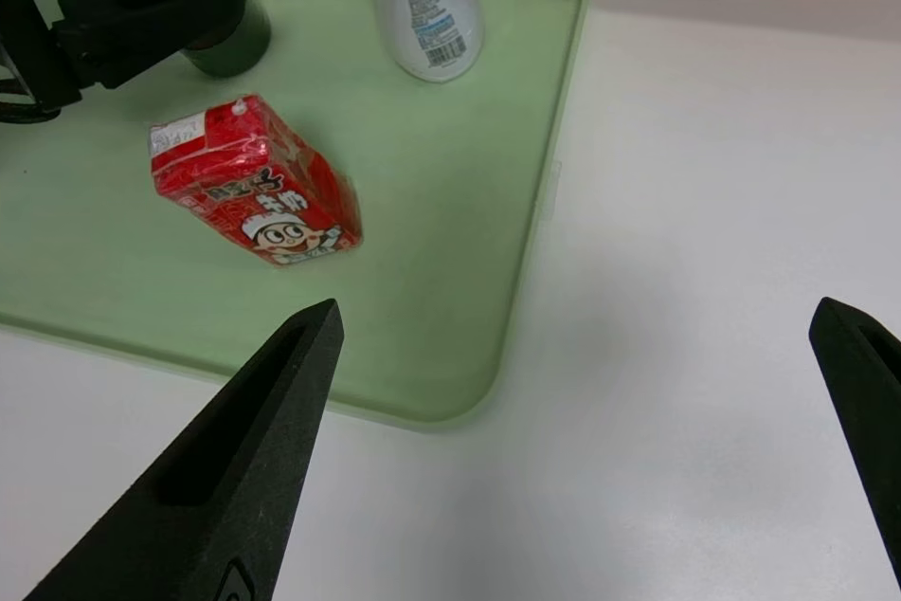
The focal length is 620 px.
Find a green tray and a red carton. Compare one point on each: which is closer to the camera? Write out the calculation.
Green tray: pixel (59, 254), depth ~ 32.9 cm
Red carton: pixel (240, 172), depth ~ 22.7 cm
Depths: 22.7 < 32.9
Answer: red carton
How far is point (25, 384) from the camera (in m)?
0.32
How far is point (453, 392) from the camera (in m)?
0.29
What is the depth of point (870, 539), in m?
0.26
